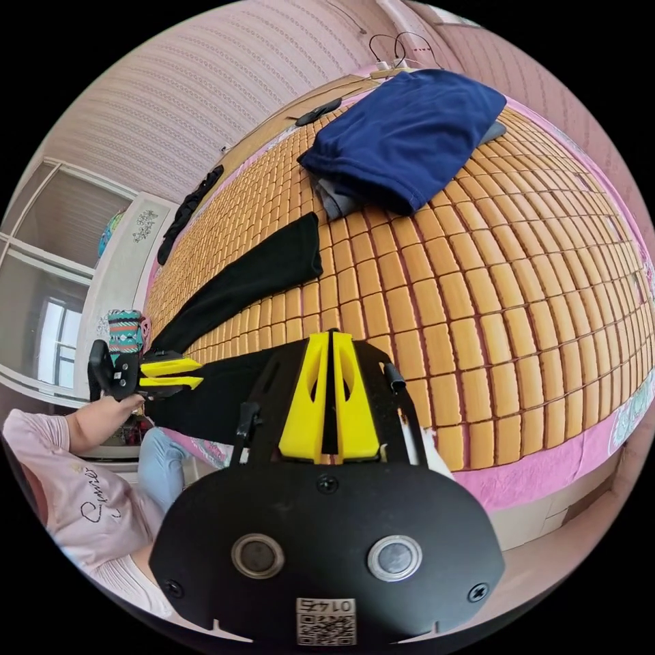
Point column 399, row 222 lies at roughly one hundred fifty millimetres from the camera.
In this photo, of point column 157, row 331 and point column 243, row 184, the one closer to the camera is point column 243, row 184.
The distance between the lens and point column 430, row 286 is one hundred twenty-eight millimetres.
Point column 314, row 345 sits one hundred three millimetres from the camera.
Point column 202, row 223 appears at a camera distance of five hundred thirty millimetres.
The depth of point column 303, row 175 is two hundred fifty-six millimetres.
